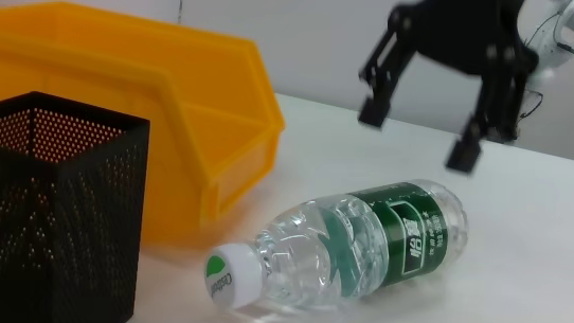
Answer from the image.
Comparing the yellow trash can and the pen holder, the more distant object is the yellow trash can.
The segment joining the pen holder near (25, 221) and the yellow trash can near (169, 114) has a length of 123 millimetres.
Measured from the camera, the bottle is 360 millimetres away.
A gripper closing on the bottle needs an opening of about 58 millimetres.
